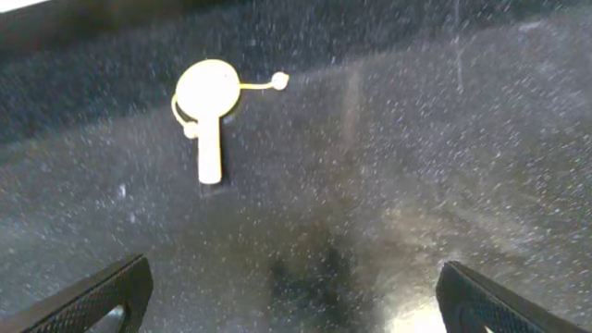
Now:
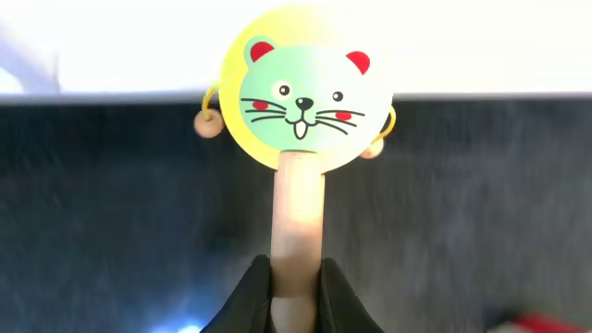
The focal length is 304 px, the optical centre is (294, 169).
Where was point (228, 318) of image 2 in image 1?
on the gripper
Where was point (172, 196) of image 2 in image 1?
[426, 27]
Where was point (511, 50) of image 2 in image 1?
out of view
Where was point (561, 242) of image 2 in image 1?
out of view
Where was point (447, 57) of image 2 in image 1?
out of view
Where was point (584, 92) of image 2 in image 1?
out of view
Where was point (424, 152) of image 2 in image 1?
out of view
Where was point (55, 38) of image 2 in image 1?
out of view
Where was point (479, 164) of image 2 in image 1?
out of view
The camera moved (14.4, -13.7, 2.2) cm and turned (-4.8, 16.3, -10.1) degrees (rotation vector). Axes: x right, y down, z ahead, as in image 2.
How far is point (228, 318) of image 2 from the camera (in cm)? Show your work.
In image 1: it moves with the camera, so can't triangulate
Depth ≈ 6.6 cm
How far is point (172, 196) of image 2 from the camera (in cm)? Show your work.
In image 1: (426, 27)
Lens distortion: small
Without the rotation = (426, 27) rotated by (4.8, -16.3, 10.1) degrees = (359, 26)
Shift in x = 359 - 172 = 187 px
Pixels from centre = 359 - 294 = 65 px
Depth = (focal length × move right - pixels from centre × move ahead) / shift = (304 × 14.4 - 65 × 2.2) / 187 = (4377.6 - 143) / 187 = 4234.6 / 187 = 22.6 cm
